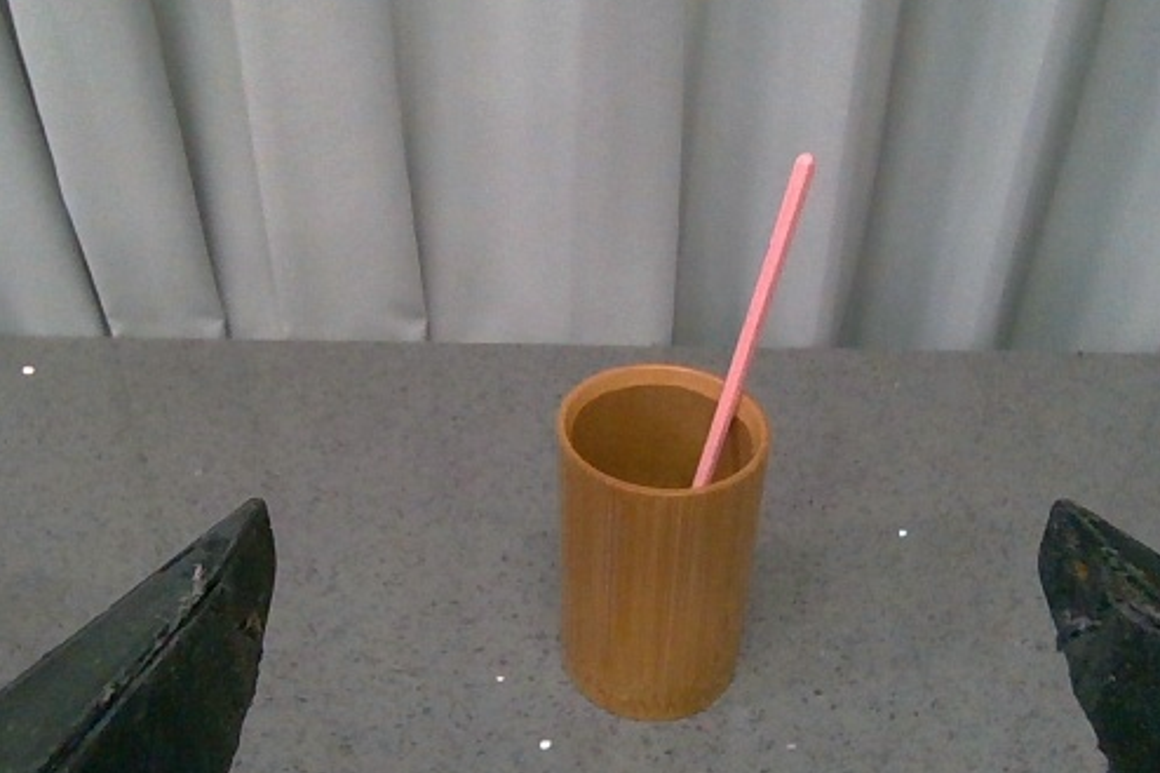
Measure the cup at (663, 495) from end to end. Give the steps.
Physical size ≈ 14.8 cm
Edge pixels: (663, 365), (663, 717)
Apparent size = 717 − 365 = 352 px
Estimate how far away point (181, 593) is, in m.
0.08
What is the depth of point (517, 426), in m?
0.57
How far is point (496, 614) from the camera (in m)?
0.45
